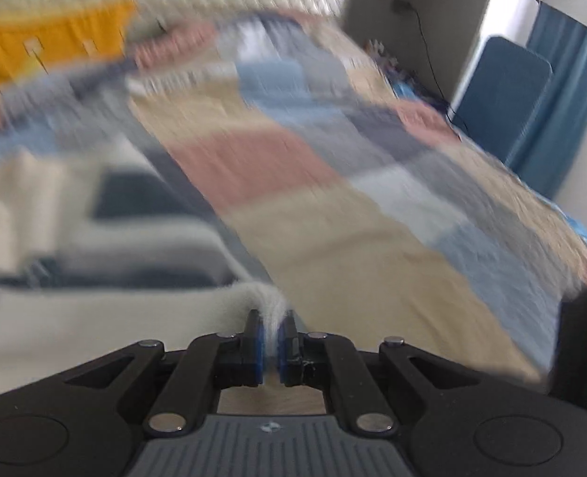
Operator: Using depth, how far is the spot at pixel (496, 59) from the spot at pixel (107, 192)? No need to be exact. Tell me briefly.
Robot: About 60 inches apart.
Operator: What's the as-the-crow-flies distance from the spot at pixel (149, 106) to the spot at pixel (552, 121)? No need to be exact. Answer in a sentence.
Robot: They're about 80 inches apart.
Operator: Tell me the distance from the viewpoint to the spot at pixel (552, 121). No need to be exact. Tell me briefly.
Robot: About 60 inches from the camera.
